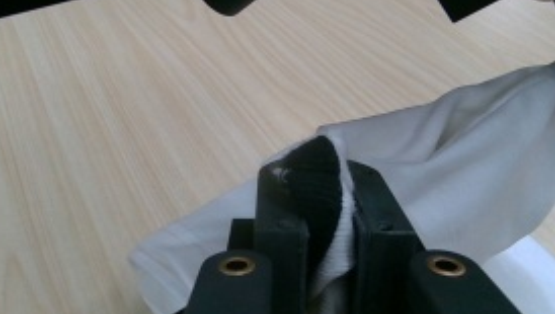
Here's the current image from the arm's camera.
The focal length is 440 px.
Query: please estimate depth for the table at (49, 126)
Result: 0.284 m
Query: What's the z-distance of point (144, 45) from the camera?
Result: 0.347 m
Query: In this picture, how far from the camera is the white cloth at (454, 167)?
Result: 0.114 m
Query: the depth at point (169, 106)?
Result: 0.300 m
